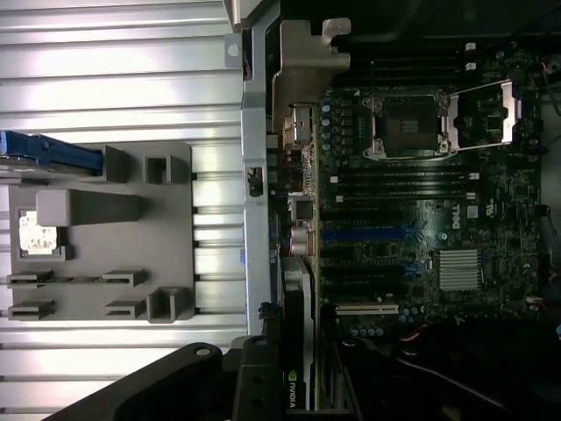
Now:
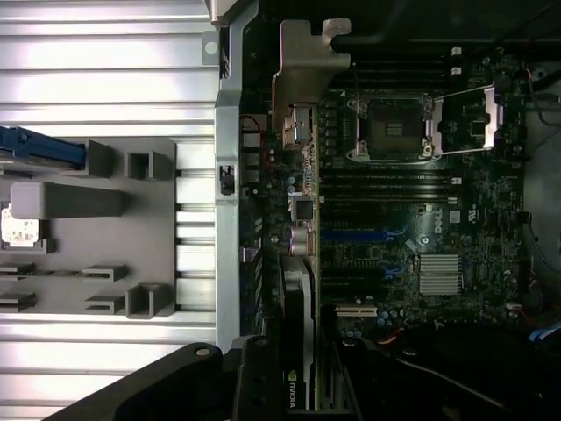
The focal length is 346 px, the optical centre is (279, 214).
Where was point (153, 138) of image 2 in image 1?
[168, 142]
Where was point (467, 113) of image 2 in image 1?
[482, 108]
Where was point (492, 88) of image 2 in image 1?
[509, 82]
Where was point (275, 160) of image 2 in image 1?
[292, 160]
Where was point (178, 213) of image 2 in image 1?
[195, 216]
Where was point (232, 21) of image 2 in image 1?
[254, 23]
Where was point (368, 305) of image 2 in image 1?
[389, 303]
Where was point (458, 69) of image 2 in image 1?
[473, 65]
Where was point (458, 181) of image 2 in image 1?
[476, 176]
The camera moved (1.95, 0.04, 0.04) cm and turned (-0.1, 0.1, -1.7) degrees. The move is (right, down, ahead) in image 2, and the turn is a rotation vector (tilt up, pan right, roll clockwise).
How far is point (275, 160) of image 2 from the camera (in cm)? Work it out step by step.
Same point in image 1: (292, 160)
Lens distortion: small
Without the rotation = (292, 160) rotated by (0.1, -0.1, 1.7) degrees = (293, 160)
Shift in x = 293 - 275 = 18 px
Pixels from centre = 293 - 279 = 14 px
Depth = (focal length * move right - pixels from centre * move ahead) / shift = (346 * 1.95 - 14 * 0.04) / 18 = (674.7 - 0.56) / 18 = 674.14 / 18 = 37.5 cm
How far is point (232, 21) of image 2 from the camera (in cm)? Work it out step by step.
Same point in image 1: (254, 23)
Lens distortion: small
Without the rotation = (254, 23) rotated by (0.1, -0.1, 1.7) degrees = (259, 22)
Shift in x = 259 - 232 = 27 px
Pixels from centre = 259 - 279 = -20 px
Depth = (focal length * move right - pixels from centre * move ahead) / shift = (346 * 1.95 - (-20) * 0.04) / 27 = (674.7 - (-0.8)) / 27 = 675.5 / 27 = 25.0 cm
